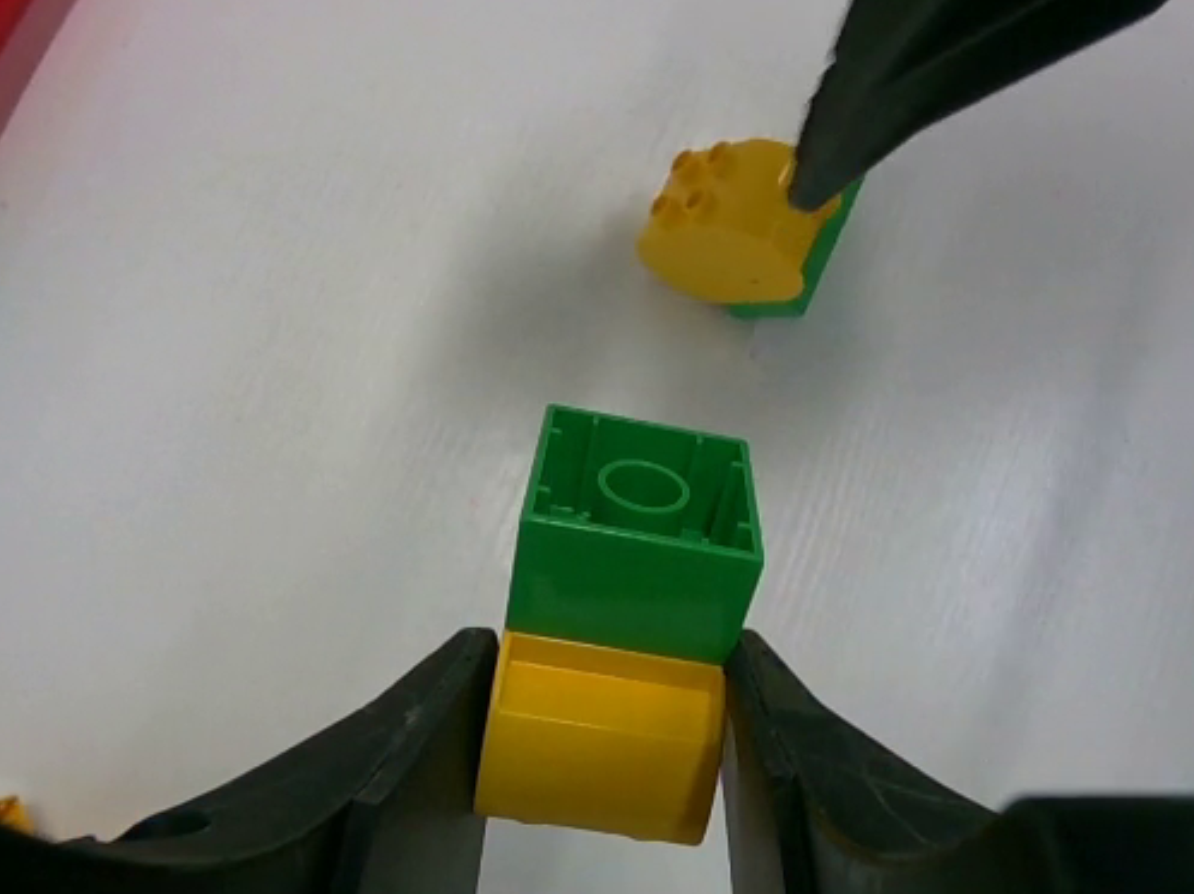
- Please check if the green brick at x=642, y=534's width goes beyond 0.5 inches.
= yes
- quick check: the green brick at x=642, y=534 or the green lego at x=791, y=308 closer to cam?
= green brick
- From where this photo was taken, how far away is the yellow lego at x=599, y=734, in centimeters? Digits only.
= 12.7
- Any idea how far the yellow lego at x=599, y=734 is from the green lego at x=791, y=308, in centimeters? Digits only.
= 21.0
